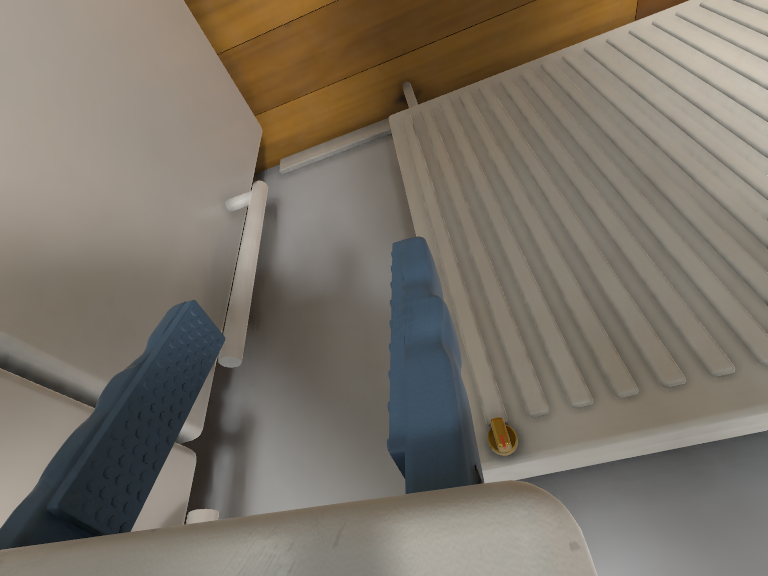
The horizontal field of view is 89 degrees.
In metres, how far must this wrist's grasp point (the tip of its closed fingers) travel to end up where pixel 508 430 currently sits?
0.219

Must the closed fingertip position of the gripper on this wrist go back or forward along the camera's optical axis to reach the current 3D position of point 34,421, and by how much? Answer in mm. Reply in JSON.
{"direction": "forward", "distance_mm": 115}

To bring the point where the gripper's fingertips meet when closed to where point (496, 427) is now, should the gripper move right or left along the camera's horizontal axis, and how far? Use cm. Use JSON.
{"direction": "right", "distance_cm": 7.7}

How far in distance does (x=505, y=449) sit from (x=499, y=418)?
0.022m

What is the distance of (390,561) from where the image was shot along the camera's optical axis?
4.7 centimetres

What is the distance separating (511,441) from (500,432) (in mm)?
17

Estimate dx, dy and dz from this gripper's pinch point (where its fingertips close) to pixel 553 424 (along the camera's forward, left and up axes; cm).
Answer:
(17.0, -12.7, -11.4)

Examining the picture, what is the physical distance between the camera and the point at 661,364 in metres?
0.304

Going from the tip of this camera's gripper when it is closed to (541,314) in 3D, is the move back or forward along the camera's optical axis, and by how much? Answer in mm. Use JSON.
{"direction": "forward", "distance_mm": 226}

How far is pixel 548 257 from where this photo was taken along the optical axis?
1.305 ft

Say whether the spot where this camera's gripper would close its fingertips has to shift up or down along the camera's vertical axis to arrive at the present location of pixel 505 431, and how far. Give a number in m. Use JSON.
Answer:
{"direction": "down", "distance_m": 0.112}

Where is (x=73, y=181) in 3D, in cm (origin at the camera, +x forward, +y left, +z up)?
(33.1, 26.3, 9.0)

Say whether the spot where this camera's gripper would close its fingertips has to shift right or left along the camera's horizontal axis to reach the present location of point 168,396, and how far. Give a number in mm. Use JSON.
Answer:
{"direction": "left", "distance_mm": 74}

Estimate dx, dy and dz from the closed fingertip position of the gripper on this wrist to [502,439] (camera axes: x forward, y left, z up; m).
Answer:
(0.145, -0.080, -0.116)

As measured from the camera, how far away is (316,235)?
0.701 m

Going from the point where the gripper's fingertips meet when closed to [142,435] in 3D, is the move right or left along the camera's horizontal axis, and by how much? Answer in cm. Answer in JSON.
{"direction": "left", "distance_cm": 7.4}

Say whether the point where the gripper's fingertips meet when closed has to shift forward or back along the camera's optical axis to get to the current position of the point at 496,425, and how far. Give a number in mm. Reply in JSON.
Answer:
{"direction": "forward", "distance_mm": 153}

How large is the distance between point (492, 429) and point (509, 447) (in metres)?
0.016

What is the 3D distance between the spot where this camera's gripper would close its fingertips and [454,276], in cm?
29.4

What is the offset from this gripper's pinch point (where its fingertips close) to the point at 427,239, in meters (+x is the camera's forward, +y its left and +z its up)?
(0.339, -0.047, 0.052)
